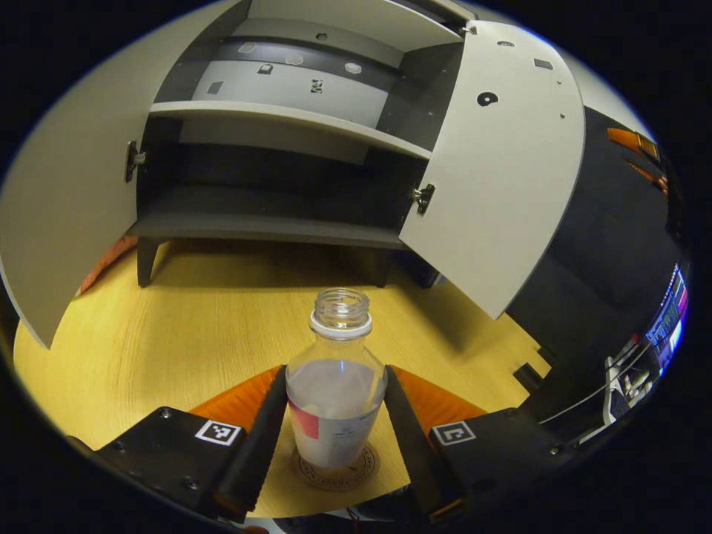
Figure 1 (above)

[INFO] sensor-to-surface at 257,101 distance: 39.3 centimetres
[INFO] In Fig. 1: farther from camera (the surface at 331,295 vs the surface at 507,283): the surface at 507,283
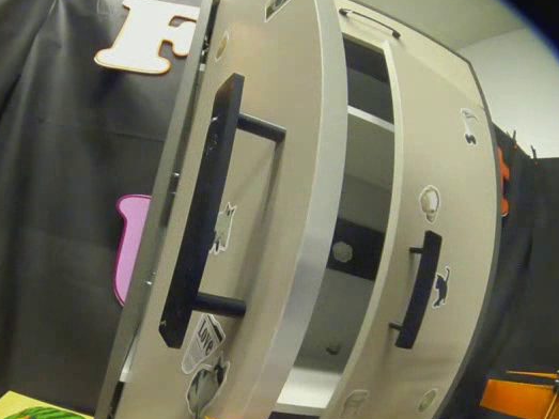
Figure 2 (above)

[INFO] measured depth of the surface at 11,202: 56.8 centimetres
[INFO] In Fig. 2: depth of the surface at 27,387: 54.8 centimetres
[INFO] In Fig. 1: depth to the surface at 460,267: 31.9 centimetres
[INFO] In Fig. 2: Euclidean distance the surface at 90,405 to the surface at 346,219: 78.3 centimetres
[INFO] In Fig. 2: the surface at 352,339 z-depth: 71.8 centimetres
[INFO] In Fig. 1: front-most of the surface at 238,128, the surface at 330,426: the surface at 330,426
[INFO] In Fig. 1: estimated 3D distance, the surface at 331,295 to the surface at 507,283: 24.5 centimetres
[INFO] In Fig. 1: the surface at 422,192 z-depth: 38.2 centimetres
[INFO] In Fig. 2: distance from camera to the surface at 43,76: 64.7 centimetres
